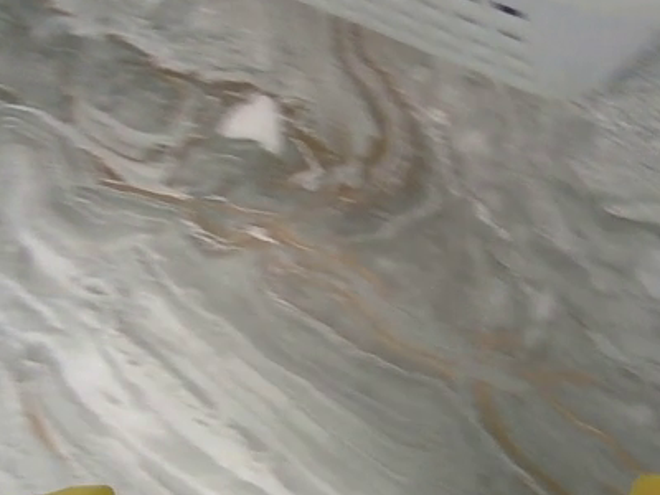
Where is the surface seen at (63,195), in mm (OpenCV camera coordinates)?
(-87, -17, 215)

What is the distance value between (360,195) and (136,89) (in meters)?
0.088

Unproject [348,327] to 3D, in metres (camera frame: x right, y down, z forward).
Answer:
(0.005, 0.023, 0.182)

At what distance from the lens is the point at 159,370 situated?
19.1cm

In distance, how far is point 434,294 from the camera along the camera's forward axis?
179mm

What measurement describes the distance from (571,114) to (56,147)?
0.166 m

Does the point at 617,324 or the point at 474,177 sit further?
the point at 474,177

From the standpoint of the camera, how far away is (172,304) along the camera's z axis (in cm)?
19.5

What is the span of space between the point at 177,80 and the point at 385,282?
0.327 feet

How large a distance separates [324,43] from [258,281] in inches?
3.15

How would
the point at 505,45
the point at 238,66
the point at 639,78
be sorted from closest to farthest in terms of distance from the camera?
the point at 505,45, the point at 639,78, the point at 238,66

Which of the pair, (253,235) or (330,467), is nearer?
(330,467)

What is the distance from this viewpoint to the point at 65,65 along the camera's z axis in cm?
23.0

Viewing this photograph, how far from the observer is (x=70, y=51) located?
231 millimetres

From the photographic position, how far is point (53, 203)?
21.5cm

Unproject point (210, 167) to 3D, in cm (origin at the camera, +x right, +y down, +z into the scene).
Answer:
(-3.7, -2.5, 20.6)

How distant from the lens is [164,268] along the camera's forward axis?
0.655 feet

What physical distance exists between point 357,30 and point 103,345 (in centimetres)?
12.6

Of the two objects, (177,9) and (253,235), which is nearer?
(253,235)

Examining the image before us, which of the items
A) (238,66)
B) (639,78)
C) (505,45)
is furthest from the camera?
(238,66)

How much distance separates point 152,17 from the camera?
0.747ft

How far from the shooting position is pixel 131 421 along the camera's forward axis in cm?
18.8

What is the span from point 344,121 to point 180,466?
112mm
